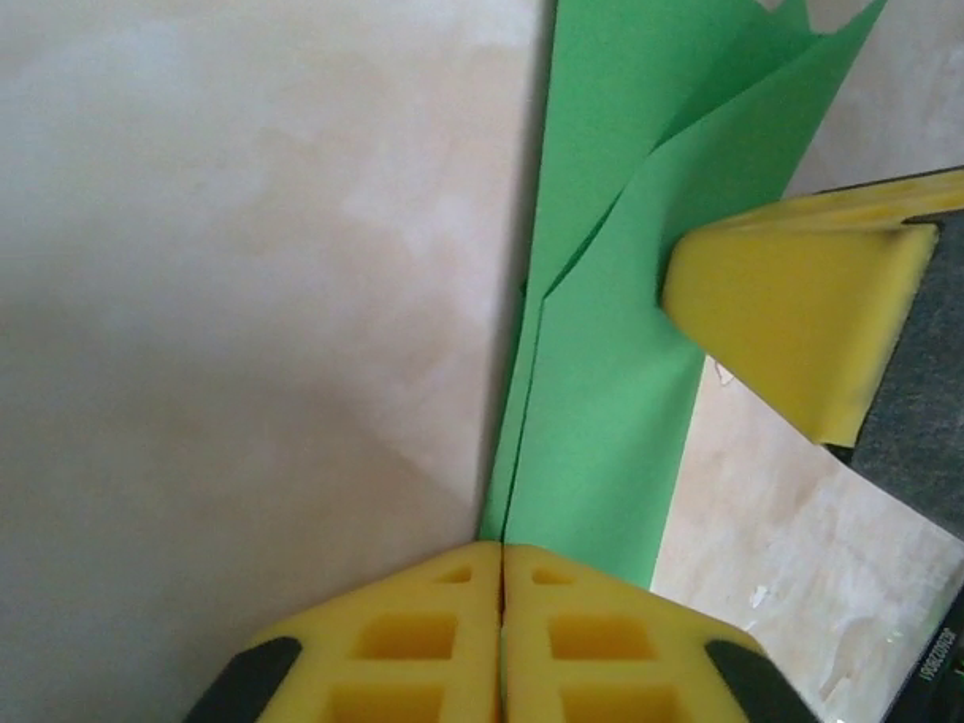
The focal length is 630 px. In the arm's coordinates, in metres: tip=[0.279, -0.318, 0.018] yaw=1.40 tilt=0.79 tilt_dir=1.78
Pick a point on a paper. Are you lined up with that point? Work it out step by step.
Paper: pixel (692, 95)
Going straight down, the gripper lands at: (488, 567)
Gap right in the picture ≈ 0.042 m
Gap up in the picture ≈ 0.073 m
Picture right, in the arm's axes = (cos(yaw), sin(yaw)) = (cos(1.40), sin(1.40)) = (0.170, 0.985)
Picture up, in the arm's axes = (-sin(yaw), cos(yaw)) = (-0.985, 0.170)
Move = gap right × picture right + gap up × picture up = 0.042 × (0.170, 0.985) + 0.073 × (-0.985, 0.170) = (-0.065, 0.054) m
Goal = tip + move = (0.279, -0.318) + (-0.065, 0.054) = (0.214, -0.264) m
Distance to move = √((-0.065)² + 0.054²) = 0.085 m
Lined up (within 0.02 m)? 0.085 ≥ 0.02, so no
